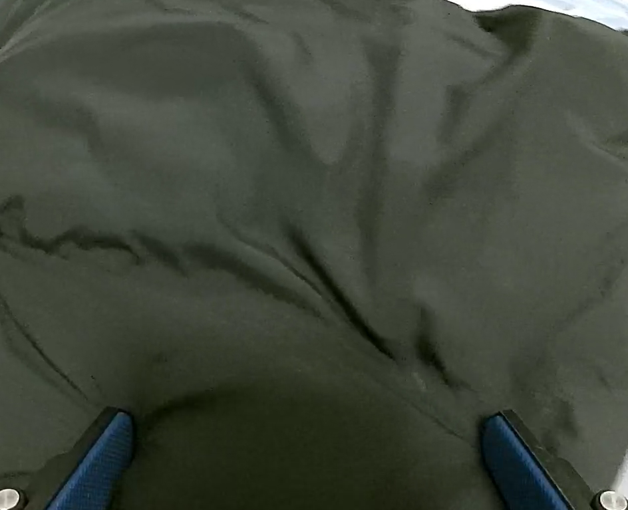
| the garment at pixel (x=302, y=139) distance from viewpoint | 13 cm |
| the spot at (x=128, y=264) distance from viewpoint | 12 cm |
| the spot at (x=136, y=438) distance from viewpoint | 10 cm |
